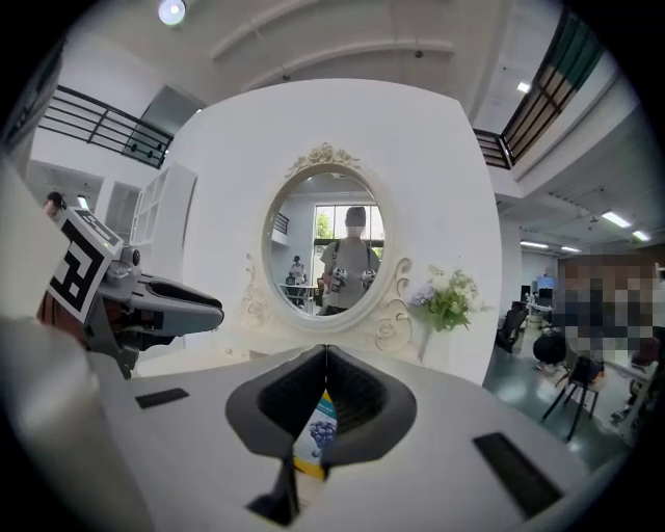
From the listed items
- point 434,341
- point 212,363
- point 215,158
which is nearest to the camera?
point 434,341

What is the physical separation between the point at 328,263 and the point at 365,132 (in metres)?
0.561

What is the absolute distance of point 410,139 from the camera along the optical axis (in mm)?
476

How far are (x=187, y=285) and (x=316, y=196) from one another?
112.9 centimetres

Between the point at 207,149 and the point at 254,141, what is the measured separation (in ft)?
2.523

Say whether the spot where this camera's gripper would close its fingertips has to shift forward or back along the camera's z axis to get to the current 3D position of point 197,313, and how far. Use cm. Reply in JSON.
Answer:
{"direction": "forward", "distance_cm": 2.8}

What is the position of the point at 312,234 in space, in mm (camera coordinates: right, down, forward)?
(-61, -136, 598)

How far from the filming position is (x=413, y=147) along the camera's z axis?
0.474 meters

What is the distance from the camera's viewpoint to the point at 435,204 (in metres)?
0.456

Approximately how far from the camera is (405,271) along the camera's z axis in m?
0.457

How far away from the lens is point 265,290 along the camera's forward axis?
1.901ft

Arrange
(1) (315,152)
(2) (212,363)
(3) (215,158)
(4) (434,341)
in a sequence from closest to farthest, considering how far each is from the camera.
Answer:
1. (4) (434,341)
2. (2) (212,363)
3. (1) (315,152)
4. (3) (215,158)

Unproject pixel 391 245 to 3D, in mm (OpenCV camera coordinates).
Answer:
(196, -74, 466)

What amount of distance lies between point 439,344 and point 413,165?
606mm

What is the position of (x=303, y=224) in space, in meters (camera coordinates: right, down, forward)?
(-0.096, -0.178, 0.609)

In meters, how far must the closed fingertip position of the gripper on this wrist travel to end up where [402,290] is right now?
0.423

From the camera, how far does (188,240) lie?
3.139 ft

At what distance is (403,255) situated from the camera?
0.462 meters

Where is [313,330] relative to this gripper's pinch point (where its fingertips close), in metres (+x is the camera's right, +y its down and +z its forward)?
(-0.044, 0.158, 0.412)

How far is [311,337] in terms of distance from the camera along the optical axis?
0.532 meters

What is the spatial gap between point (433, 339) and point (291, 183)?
29.57 inches

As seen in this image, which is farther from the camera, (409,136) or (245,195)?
(245,195)

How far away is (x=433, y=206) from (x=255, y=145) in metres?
0.946

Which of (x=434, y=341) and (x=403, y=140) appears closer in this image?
(x=434, y=341)

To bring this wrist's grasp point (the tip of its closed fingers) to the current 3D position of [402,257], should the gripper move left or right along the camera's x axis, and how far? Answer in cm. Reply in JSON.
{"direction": "right", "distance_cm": 23.4}

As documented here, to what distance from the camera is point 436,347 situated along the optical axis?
1.233 ft
